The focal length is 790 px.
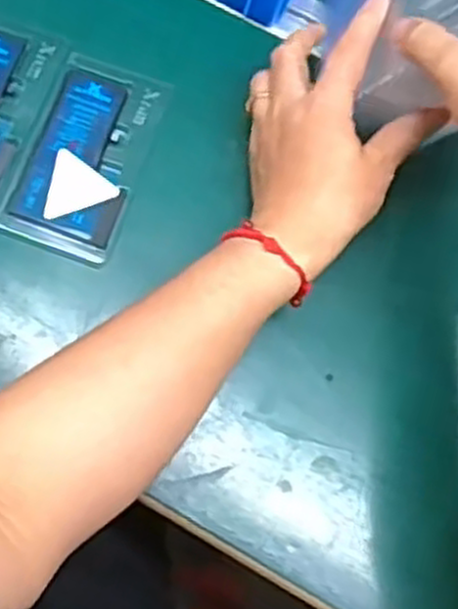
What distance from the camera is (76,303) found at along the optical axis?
456mm

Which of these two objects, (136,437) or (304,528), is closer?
(136,437)

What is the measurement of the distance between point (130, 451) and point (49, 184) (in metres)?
0.170

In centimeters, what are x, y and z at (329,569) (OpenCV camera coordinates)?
(5.1, 14.1, 44.8)

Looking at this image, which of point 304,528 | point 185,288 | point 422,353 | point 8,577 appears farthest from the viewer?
point 422,353

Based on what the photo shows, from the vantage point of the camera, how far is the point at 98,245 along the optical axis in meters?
0.462

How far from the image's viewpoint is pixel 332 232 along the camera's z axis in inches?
16.55

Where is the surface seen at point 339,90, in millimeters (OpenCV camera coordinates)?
(58, -116, 427)

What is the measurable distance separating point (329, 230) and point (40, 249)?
0.167 metres

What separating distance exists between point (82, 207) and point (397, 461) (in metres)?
0.246

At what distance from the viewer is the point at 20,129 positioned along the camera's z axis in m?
0.469

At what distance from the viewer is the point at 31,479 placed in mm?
377

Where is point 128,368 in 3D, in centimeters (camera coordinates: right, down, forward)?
(-5.1, 3.2, 39.7)

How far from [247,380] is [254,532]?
82 millimetres

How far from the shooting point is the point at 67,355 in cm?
40.3

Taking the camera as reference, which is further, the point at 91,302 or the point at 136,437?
the point at 91,302

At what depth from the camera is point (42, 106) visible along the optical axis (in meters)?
0.474

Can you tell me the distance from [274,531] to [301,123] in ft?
0.730

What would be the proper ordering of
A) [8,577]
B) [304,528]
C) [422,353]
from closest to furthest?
[8,577], [304,528], [422,353]

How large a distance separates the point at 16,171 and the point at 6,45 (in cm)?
8.8

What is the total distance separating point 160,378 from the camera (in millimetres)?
403

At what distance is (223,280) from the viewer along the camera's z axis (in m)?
0.410

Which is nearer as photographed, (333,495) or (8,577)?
(8,577)
